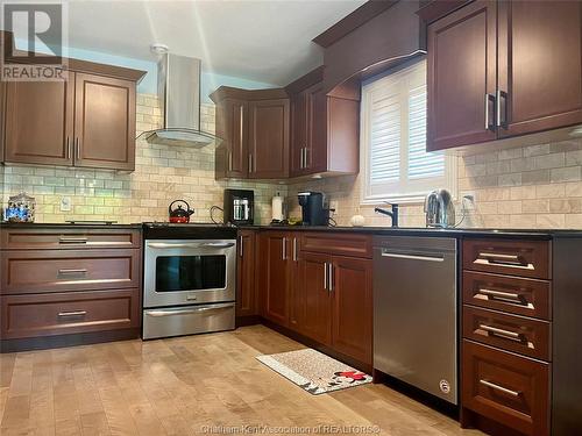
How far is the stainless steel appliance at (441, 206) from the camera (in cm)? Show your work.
Edges: (440, 188), (440, 227)
True span ≈ 24.9 cm
Span in pixels = 227 - 188 = 39 px
Focal length ≈ 430 px
Distance from the camera = focal length × true span / span in pixels = 430 × 24.9 / 39 = 274.5 cm
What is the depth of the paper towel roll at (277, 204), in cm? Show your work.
Edges: (278, 192), (278, 221)
True span ≈ 31.4 cm
Span in pixels = 221 - 192 = 29 px
Distance from the camera = focal length × true span / span in pixels = 430 × 31.4 / 29 = 465.6 cm
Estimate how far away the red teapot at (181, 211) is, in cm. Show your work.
Edges: (168, 211), (194, 211)
True span ≈ 25.8 cm
Span in pixels = 194 - 168 = 26 px
Distance from the camera = focal length × true span / span in pixels = 430 × 25.8 / 26 = 426.7 cm
